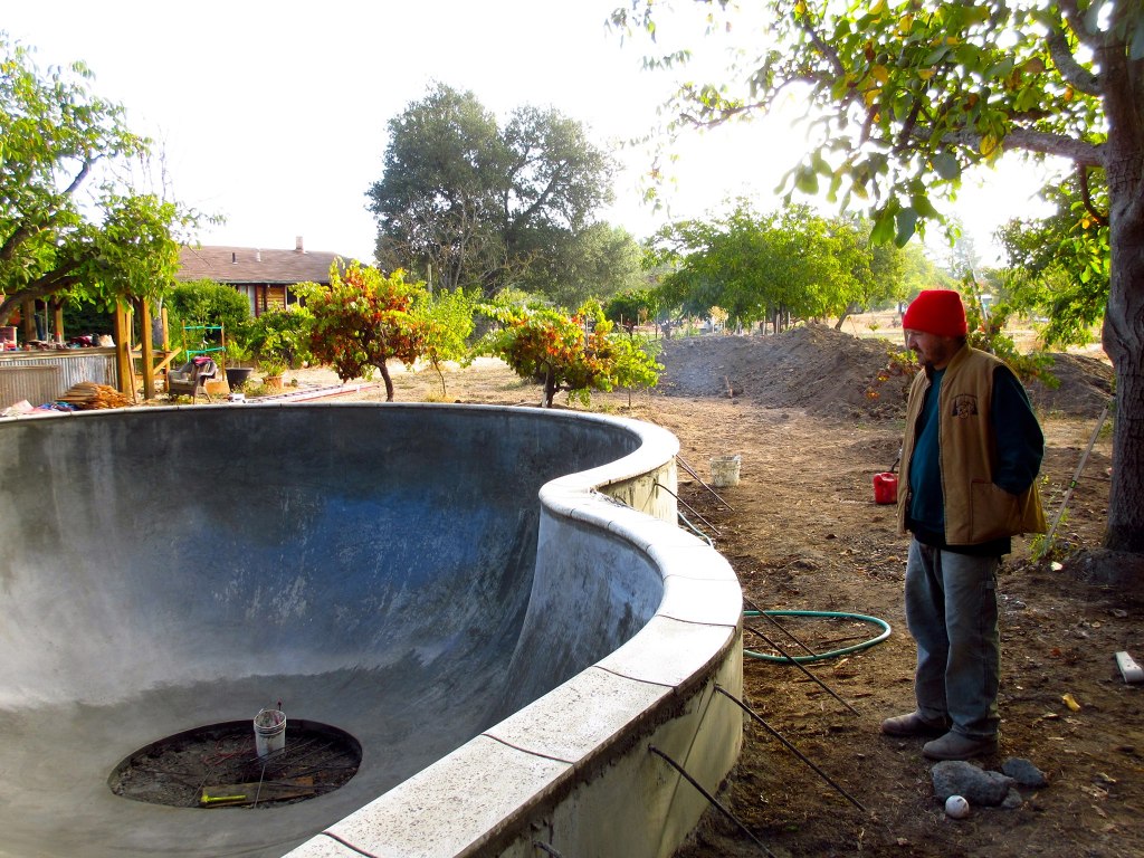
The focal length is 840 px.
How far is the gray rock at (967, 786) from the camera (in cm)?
266.8
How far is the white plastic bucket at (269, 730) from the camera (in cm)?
487.5
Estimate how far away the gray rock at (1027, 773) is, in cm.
276.4
